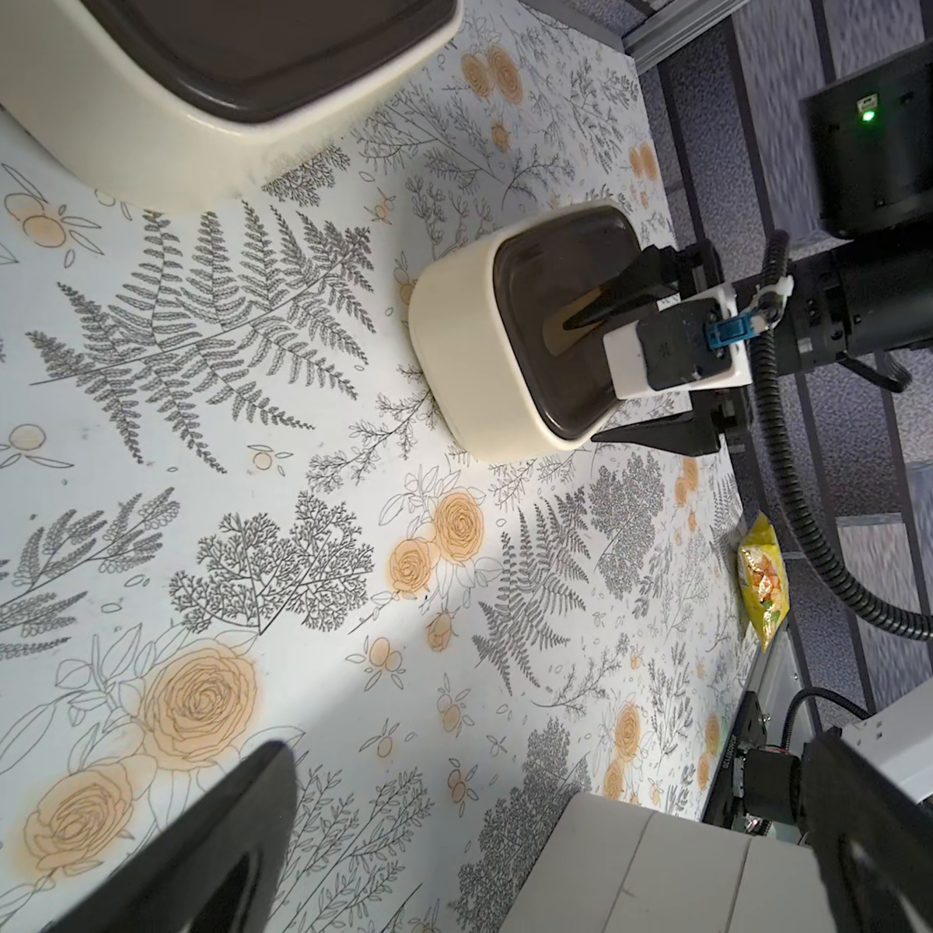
Homework: given the wrist camera view, must the robot's hand move up or down to point directly at the brown box @ (458, 345)? Reply in plain English. Answer: Up from the camera's view.
left/right distance from the fingertips to the brown box @ (458, 345)
Reply in plain English. Answer: Probably 1.7 inches to the left.
Determine the axial distance between the fingertips and the brown box @ (458, 345). Reply in plain English. Answer: It's 8.1 inches.
